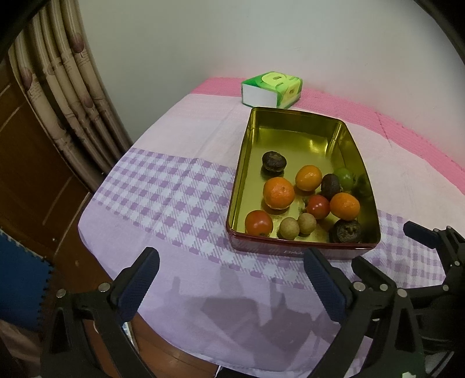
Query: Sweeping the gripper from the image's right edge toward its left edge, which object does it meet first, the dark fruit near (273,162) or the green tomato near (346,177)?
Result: The green tomato.
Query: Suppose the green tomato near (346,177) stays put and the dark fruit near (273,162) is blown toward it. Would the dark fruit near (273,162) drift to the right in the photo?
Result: Yes.
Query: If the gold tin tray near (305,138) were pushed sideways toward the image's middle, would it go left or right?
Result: Left.
